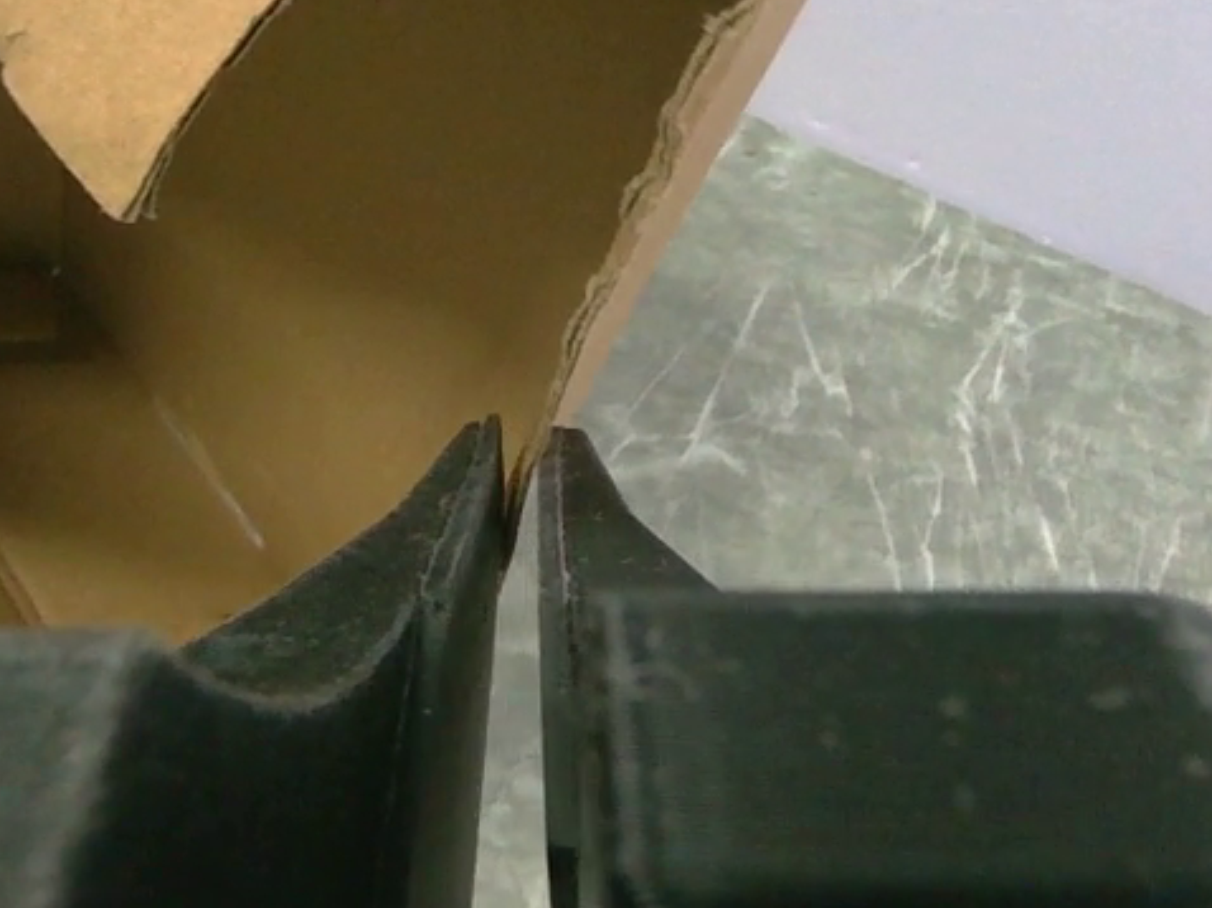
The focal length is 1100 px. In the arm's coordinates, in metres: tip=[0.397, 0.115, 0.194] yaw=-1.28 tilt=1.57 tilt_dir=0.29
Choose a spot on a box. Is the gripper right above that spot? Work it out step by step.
Box: pixel (95, 148)
Where the gripper would land: (353, 803)
Offset right in the picture ≈ -0.051 m
Offset up in the picture ≈ -0.013 m, ignoring height (the point only appears above the landing spot because of the viewpoint)
Picture right, in the arm's axes = (cos(yaw), sin(yaw)) = (cos(-1.28), sin(-1.28)) = (0.287, -0.958)
Picture up, in the arm's axes = (-sin(yaw), cos(yaw)) = (0.958, 0.287)
Move = offset right × picture right + offset up × picture up = -0.051 × (0.287, -0.958) + (-0.013) × (0.958, 0.287) = (-0.027, 0.045) m
Target = tip + move = (0.397, 0.115) + (-0.027, 0.045) = (0.370, 0.160) m
Length of the move = √((-0.027)² + 0.045²) = 0.052 m
Lined up (within 0.02 m)? 0.052 ≥ 0.02, so no
